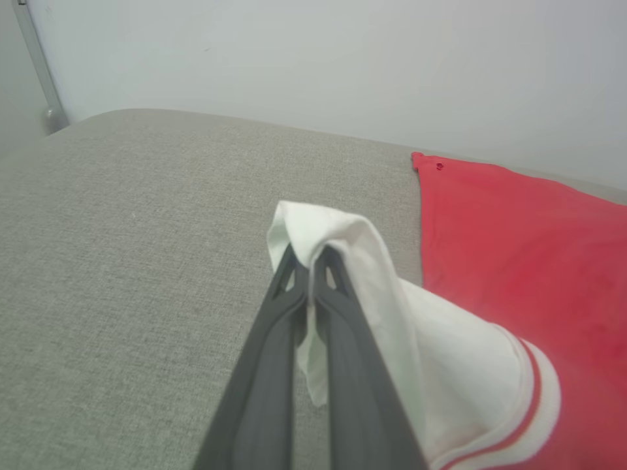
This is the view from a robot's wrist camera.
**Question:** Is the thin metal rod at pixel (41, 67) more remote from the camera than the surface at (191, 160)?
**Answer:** Yes.

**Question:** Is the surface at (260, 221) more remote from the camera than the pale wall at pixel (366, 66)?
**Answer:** No.

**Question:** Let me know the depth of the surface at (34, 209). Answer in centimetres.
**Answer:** 25.3 centimetres.

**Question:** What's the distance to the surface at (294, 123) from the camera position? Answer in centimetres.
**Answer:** 62.9 centimetres.

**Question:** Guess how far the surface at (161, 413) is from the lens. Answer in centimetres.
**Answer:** 15.8 centimetres.

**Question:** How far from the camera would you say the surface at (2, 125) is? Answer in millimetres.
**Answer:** 577 millimetres.

